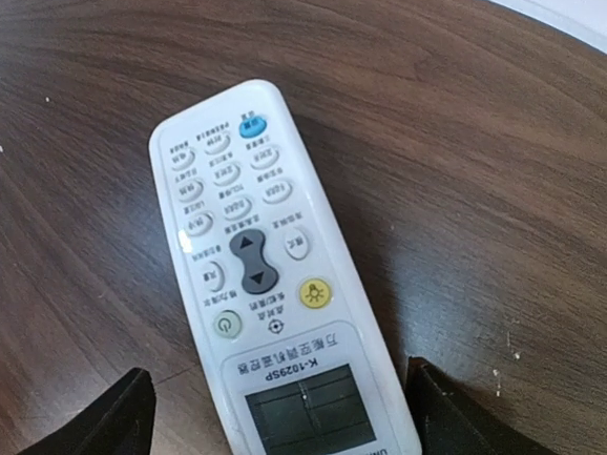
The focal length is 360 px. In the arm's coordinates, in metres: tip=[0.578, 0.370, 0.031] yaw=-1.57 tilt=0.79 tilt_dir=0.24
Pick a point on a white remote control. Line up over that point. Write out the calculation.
White remote control: pixel (299, 371)
Spot straight below the gripper: (281, 391)
Error right in the image ≈ 0.008 m
Error up in the image ≈ 0.008 m
Image right, in the arm's axes = (cos(yaw), sin(yaw)) = (cos(-1.57), sin(-1.57)) = (0.001, -1.000)
Image up, in the arm's axes = (-sin(yaw), cos(yaw)) = (1.000, 0.001)
Move = error right * image right + error up * image up = 0.008 * (0.001, -1.000) + 0.008 * (1.000, 0.001) = (0.008, -0.008) m
New position = tip + move = (0.578, 0.370) + (0.008, -0.008) = (0.586, 0.362) m
Distance to move = sqrt(0.008^2 + (-0.008)^2) = 0.011 m
Already lined up (within 0.02 m)? 0.011 < 0.02, so yes
